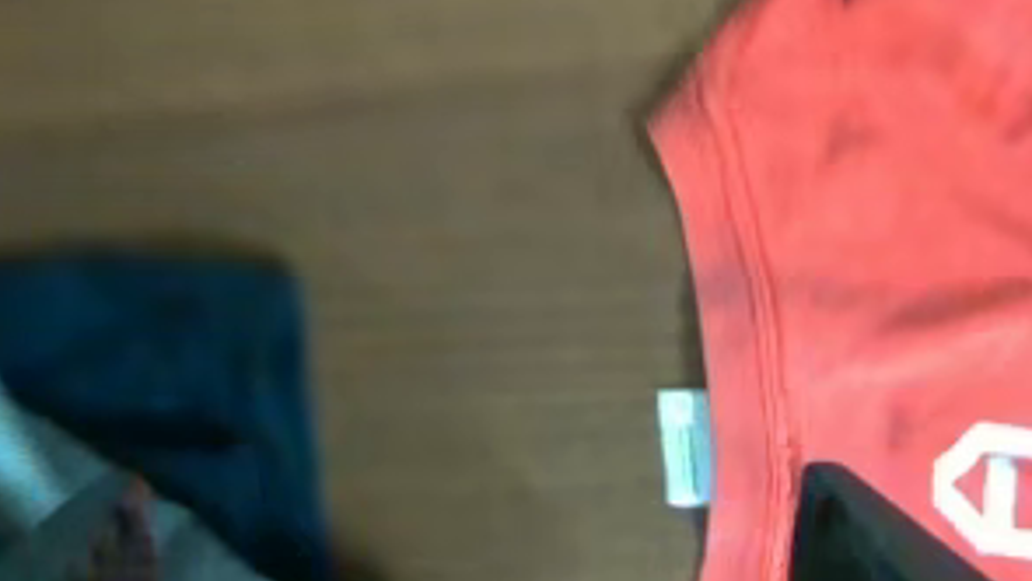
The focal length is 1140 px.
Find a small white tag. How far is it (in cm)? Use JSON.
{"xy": [683, 414], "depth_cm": 34.0}
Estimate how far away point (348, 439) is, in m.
0.351
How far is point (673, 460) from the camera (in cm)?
33.9
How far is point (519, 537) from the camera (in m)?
0.342
